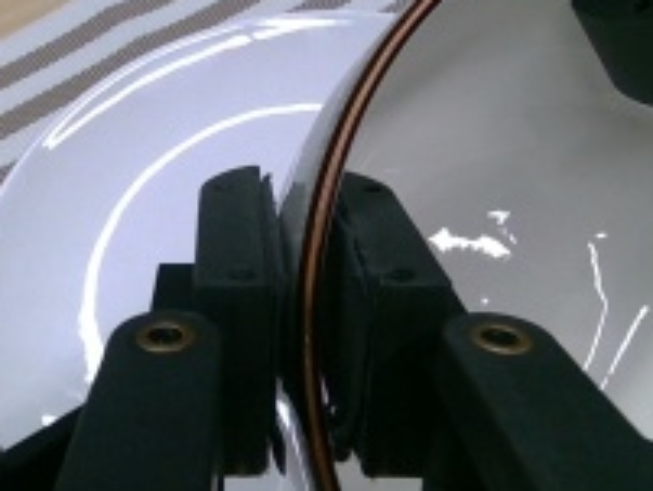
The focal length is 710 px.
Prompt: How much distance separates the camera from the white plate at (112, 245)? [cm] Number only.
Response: 19.9

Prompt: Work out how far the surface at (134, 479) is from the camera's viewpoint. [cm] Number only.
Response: 5.1

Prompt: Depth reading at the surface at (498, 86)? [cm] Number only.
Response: 12.8

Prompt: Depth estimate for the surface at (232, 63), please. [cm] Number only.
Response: 23.1

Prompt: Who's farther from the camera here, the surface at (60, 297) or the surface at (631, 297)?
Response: surface at (60, 297)

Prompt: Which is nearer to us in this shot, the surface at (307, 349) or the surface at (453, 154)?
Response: surface at (307, 349)

